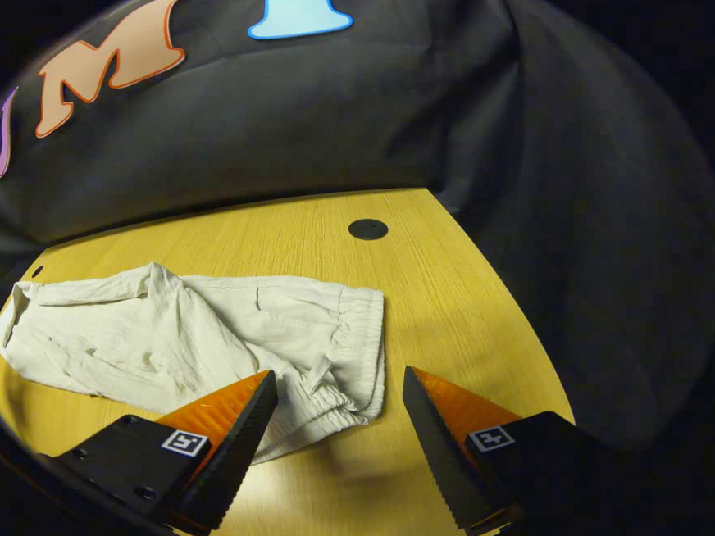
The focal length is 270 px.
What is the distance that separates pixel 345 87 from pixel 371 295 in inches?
12.96

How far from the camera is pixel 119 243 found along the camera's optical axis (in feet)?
1.125

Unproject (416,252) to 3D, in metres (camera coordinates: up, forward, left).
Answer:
(0.021, 0.322, -0.073)

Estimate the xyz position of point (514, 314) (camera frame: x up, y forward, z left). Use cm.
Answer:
(-5.5, 23.9, -16.7)

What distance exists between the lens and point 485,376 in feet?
0.620

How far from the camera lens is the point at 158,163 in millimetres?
317

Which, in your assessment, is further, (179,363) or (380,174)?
(380,174)

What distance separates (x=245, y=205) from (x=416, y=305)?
35.6 centimetres

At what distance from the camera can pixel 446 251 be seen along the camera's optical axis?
0.325 metres

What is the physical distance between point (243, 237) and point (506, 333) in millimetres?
358

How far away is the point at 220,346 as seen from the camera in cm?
17.7

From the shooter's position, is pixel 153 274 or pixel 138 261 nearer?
pixel 153 274

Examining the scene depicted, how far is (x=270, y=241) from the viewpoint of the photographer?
343 millimetres

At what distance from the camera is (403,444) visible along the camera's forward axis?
146 mm

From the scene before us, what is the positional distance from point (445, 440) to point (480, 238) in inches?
20.96

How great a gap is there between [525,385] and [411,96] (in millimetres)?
441

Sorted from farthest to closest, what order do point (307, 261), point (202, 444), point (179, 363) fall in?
1. point (307, 261)
2. point (179, 363)
3. point (202, 444)

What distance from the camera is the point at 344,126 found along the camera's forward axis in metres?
0.347

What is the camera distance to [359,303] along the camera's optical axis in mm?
226

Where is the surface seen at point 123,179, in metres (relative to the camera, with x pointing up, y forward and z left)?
(0.186, 0.310, 0.423)

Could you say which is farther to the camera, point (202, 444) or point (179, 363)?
point (179, 363)

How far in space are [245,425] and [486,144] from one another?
0.528m

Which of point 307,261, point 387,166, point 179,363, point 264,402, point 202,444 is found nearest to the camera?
point 202,444
